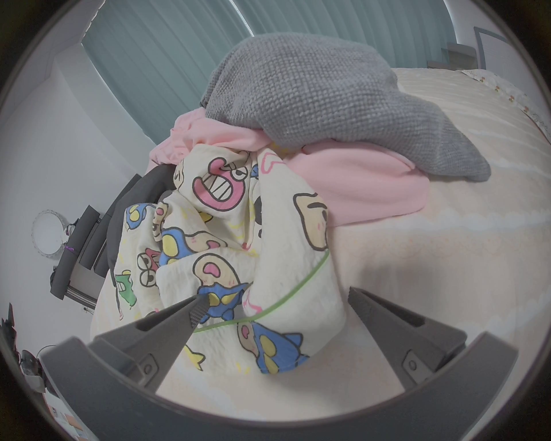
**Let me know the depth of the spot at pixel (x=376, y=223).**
9.2 cm

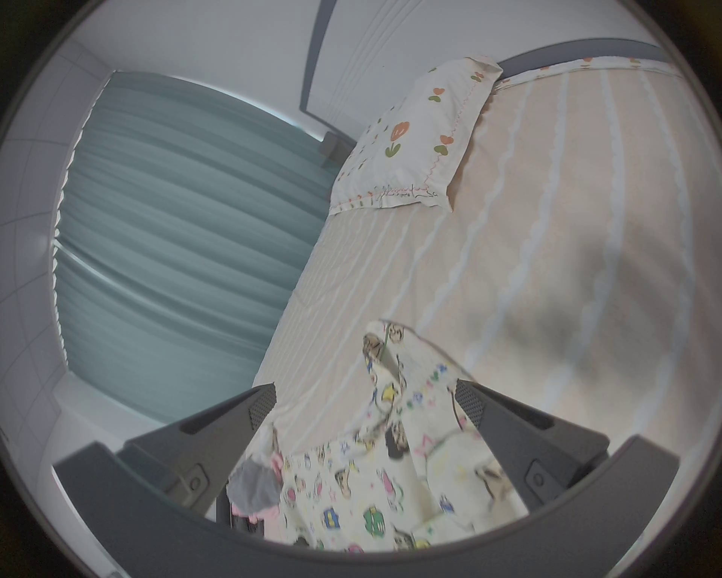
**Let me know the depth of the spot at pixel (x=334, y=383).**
35.6 cm

